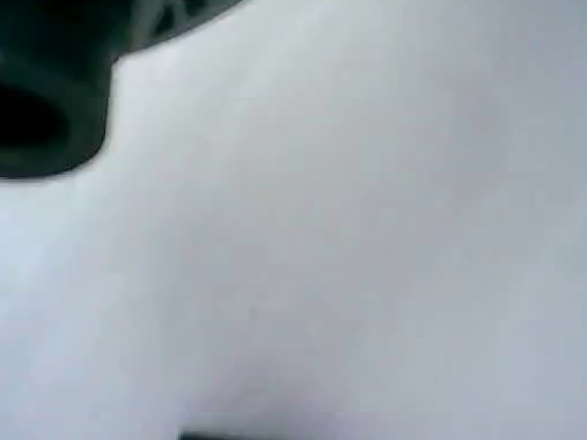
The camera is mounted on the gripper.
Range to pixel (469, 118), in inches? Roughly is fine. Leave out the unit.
10
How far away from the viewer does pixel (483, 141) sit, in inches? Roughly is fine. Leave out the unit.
10
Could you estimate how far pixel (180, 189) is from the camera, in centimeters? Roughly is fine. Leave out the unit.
24
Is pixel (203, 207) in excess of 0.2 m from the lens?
Yes.
